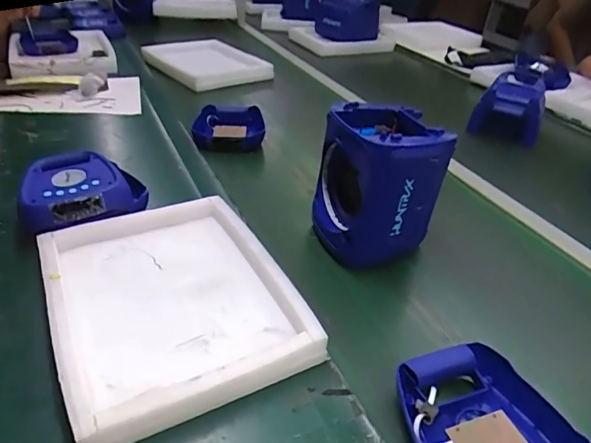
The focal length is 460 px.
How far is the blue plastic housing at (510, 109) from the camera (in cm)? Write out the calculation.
Edge pixels: (474, 107), (540, 124)
True size: about 19.4 cm
Apparent size = sqrt((540 - 474)^2 + (124 - 107)^2) = 68 px
Distance = focal length * true size / apparent size = 460 * 19.4 / 68 = 131.2 cm
